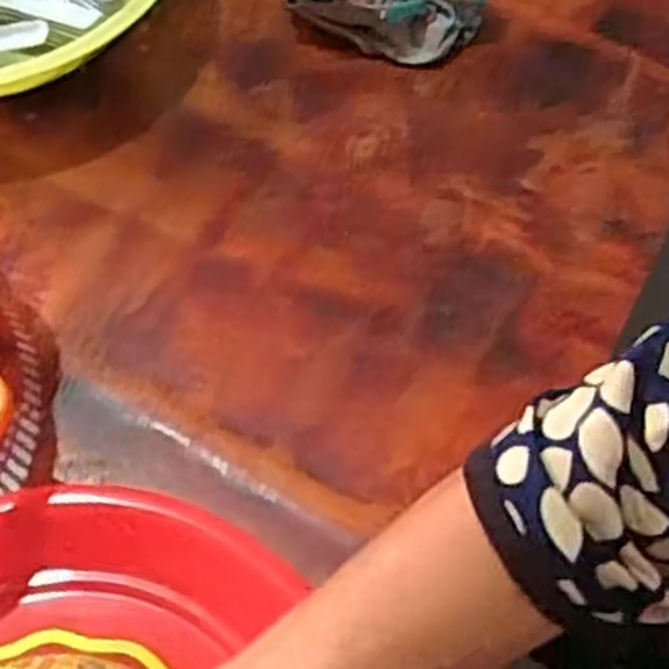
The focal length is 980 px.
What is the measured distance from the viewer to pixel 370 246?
20.21 inches

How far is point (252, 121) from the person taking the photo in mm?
559

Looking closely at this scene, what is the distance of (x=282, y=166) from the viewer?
546 mm

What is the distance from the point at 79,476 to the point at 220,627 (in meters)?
0.10

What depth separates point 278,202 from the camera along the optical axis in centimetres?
53.6

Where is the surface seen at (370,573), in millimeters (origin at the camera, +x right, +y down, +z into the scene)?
(12, 80, 339)

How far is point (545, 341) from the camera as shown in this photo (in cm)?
50.0

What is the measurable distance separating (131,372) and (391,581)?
0.20 meters

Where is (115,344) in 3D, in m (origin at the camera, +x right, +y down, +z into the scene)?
(-0.110, 0.005, 0.489)

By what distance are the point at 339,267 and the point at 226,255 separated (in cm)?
6.1

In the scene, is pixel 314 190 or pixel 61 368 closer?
pixel 61 368

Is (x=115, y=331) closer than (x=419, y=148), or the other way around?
(x=115, y=331)

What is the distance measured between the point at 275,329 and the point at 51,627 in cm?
17.1

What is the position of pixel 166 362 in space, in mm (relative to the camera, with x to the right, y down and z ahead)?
(-84, 14, 486)

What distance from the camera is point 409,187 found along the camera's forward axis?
0.54 meters

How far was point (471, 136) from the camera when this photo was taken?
55.6cm

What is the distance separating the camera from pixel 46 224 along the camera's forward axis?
0.52 m

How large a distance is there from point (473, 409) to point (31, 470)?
21.3 cm

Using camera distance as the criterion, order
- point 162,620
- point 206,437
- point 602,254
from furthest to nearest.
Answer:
point 602,254, point 206,437, point 162,620

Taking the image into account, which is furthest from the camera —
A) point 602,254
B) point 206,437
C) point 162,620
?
point 602,254

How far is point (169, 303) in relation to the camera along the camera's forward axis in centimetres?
49.9

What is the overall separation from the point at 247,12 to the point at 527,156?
19.6 centimetres

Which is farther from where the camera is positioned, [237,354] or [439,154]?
[439,154]
